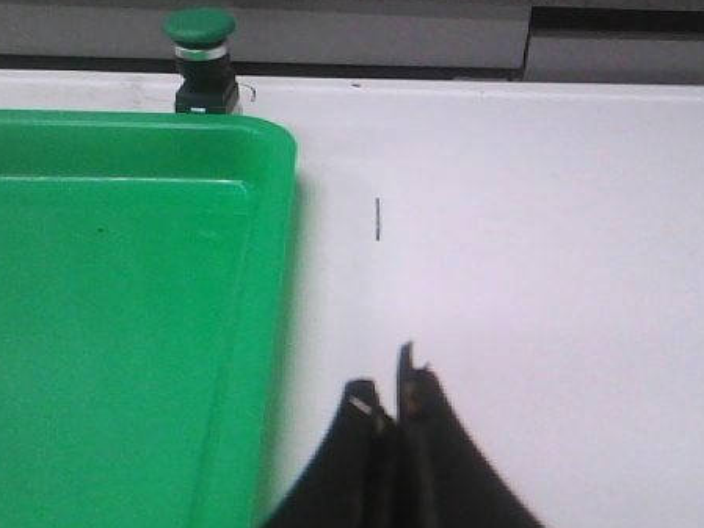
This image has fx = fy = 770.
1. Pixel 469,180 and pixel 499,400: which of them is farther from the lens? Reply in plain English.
The more distant is pixel 469,180.
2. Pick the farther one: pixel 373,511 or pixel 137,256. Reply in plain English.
That would be pixel 137,256.
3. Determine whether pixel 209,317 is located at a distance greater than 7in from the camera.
yes
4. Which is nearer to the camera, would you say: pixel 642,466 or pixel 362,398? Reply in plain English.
It looks like pixel 362,398 is nearer.
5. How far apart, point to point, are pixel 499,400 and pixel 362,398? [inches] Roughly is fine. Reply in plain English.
roughly 8in
